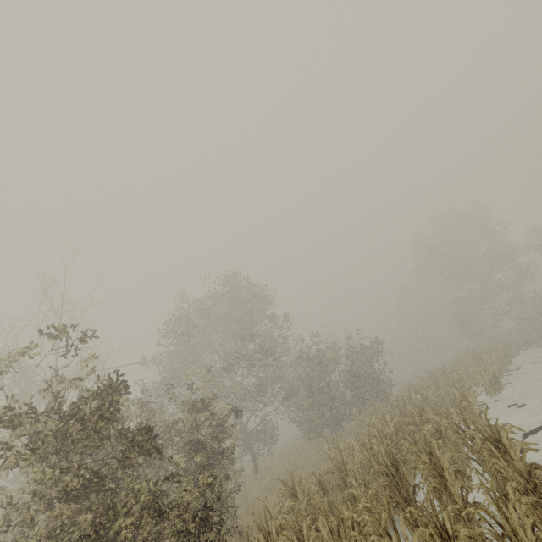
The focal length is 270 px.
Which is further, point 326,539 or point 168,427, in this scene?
point 168,427

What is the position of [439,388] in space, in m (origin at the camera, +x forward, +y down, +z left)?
(14.55, 6.30, -9.02)

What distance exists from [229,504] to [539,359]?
24.3 metres

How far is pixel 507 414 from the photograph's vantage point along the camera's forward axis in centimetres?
1175

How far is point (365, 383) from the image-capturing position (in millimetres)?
19516

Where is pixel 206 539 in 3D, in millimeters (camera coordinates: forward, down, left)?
(5578, 5517, 1334)

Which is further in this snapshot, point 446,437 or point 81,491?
point 446,437

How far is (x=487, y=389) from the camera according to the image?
14.2m

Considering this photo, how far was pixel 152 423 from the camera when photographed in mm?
10516

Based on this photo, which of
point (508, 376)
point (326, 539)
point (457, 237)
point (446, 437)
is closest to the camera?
point (326, 539)

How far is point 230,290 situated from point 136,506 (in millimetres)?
15083

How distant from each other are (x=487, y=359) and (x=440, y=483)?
64.4 ft

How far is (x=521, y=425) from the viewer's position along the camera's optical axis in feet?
33.0

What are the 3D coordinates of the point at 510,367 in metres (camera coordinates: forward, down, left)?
(20.56, 7.29, -18.15)

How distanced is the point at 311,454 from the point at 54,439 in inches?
602

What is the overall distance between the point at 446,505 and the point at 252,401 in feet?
44.2

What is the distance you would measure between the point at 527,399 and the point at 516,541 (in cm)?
1332

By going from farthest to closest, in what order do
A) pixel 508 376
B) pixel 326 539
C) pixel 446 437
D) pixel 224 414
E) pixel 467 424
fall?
pixel 508 376 > pixel 224 414 > pixel 446 437 > pixel 467 424 > pixel 326 539

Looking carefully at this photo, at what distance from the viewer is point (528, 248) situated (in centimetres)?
3209

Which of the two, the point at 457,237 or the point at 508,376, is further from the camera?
the point at 457,237

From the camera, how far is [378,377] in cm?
2169

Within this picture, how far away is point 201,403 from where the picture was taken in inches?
384
